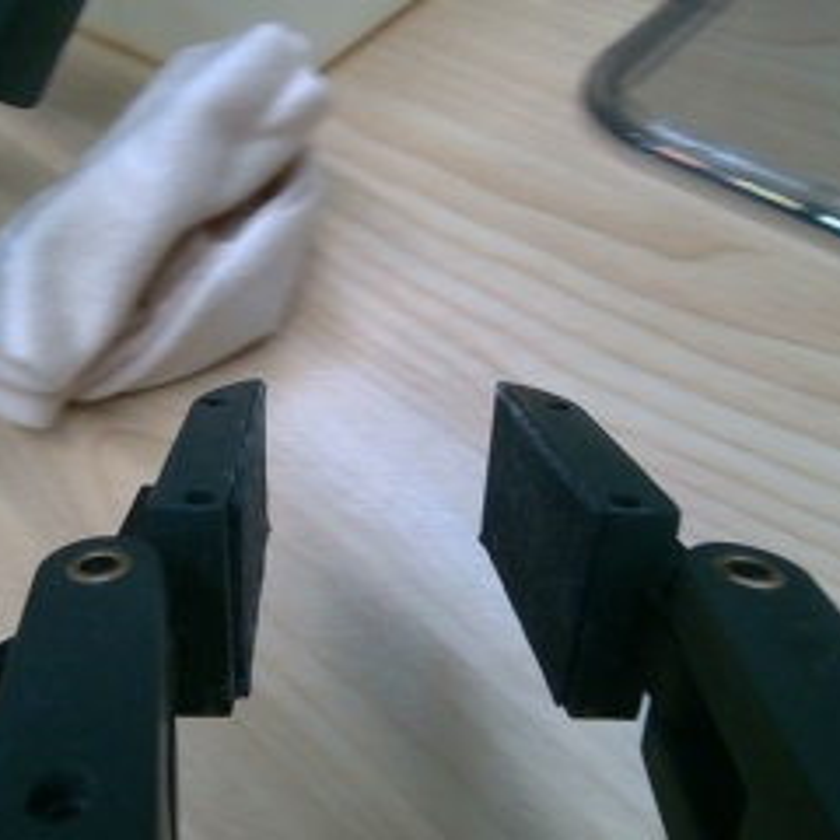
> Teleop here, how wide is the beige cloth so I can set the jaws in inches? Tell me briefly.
roughly 1.9 inches
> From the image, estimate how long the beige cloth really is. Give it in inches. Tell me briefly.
around 3.6 inches
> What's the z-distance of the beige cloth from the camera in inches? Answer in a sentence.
The depth is 5.6 inches.
